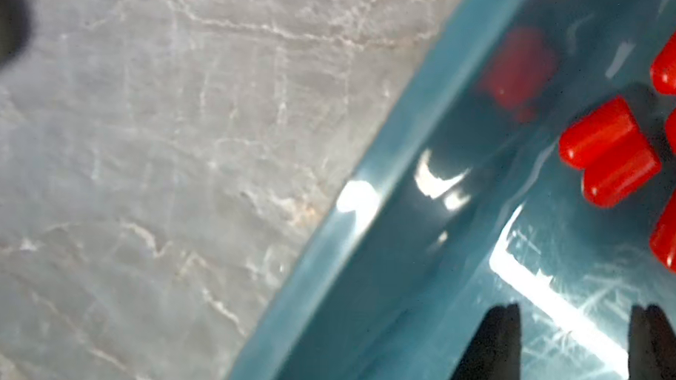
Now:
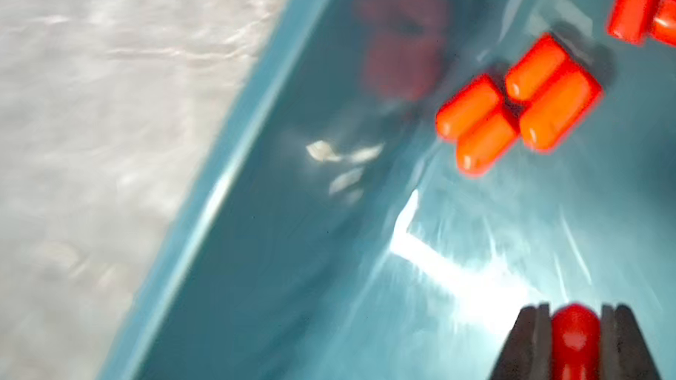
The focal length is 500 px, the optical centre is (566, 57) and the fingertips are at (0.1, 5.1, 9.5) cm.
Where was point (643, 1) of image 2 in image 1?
out of view
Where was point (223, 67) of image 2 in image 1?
[325, 51]
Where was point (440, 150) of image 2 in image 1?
[560, 167]
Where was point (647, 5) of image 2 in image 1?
out of view
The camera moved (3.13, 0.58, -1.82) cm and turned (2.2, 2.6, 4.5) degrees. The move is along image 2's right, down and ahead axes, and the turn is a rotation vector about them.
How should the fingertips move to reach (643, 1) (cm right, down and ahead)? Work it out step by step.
Same point in image 1: out of view, so can't triangulate
Estimated depth ≈ 12.3 cm
Right of the camera = (x - centre x) * depth / focal length = (643 - 566) * 12.3 / 500 = 1.9 cm
Down from the camera = (y - centre y) * depth / focal length = (1 - 57) * 12.3 / 500 = -1.4 cm
Offset = (right, down, depth) - fingertips = (1.9, -1.4, 12.3) - (0.1, 5.1, 9.5) = (1.8, -6.5, 2.8) cm
Would closing now pinch that exact spot? no
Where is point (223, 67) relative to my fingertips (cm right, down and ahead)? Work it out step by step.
Same point in image 1: (325, 51)
Lens distortion: small
Without the rotation = (325, 51) rotated by (-2.2, -2.6, -4.5) degrees = (297, 91)
Shift in x = 297 - 223 = 74 px
Pixels from centre = 297 - 566 = -269 px
Depth = (focal length * move right - pixels from centre * move ahead) / shift = (500 * 3.13 - (-269) * (-1.82)) / 74 = (1565 - 489.58) / 74 = 1075.42 / 74 = 14.5 cm
Right of the camera = (x - centre x) * depth / focal length = (223 - 566) * 14.5 / 500 = -9.9 cm
Down from the camera = (y - centre y) * depth / focal length = (67 - 57) * 14.5 / 500 = 0.3 cm
Offset = (right, down, depth) - fingertips = (-9.9, 0.3, 14.5) - (0.1, 5.1, 9.5) = (-10.0, -4.8, 5.0) cm
Would closing now pinch that exact spot? no
